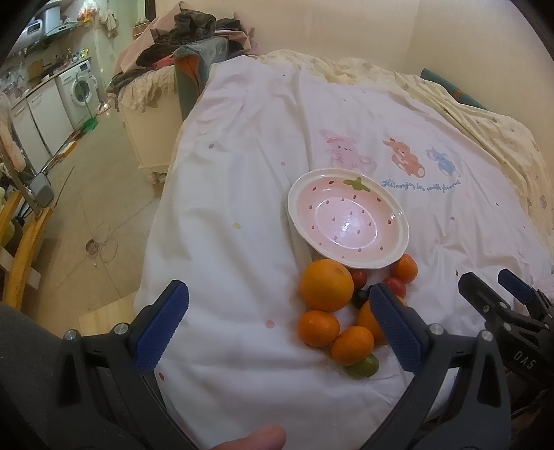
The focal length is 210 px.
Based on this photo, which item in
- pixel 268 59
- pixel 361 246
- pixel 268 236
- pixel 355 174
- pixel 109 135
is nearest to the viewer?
pixel 268 236

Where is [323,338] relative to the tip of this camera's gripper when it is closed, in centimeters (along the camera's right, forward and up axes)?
(4.5, 5.6, -8.1)

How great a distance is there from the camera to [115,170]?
1.06m

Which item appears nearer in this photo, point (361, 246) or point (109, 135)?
point (361, 246)

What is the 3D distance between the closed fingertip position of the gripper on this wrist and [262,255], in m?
0.13

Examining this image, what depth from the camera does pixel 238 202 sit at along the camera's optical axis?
0.29m

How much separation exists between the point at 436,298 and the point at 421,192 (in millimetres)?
242

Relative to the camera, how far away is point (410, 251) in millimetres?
293

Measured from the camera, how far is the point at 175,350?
0.569 ft

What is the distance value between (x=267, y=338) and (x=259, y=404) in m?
0.07

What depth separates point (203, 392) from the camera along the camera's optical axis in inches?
6.00

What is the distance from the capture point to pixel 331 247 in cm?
28.6

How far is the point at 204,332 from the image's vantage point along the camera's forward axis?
0.620ft

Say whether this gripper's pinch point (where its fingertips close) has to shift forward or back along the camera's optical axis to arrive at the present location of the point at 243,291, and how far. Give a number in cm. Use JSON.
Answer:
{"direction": "forward", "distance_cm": 9.6}

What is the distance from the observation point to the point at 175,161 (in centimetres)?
37.9

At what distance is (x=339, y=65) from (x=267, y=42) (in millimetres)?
606

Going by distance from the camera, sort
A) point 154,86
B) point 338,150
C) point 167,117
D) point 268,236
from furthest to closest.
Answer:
1. point 167,117
2. point 154,86
3. point 338,150
4. point 268,236

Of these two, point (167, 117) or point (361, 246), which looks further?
point (167, 117)

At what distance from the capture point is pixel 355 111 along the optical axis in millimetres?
561

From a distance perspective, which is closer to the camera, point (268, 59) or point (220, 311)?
point (220, 311)

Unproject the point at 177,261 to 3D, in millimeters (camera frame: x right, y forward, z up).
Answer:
(-124, 238, -49)

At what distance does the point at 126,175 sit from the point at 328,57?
5.387 feet

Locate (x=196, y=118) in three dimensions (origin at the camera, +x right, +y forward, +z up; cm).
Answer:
(-18.8, 42.0, 23.7)

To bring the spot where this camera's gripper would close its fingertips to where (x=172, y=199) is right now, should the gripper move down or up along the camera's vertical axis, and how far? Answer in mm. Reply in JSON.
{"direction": "up", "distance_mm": 70}

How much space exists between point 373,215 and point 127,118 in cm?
94.4

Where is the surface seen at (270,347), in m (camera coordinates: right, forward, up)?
(-0.008, 0.192, -0.128)

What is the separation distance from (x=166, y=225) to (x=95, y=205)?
1087mm
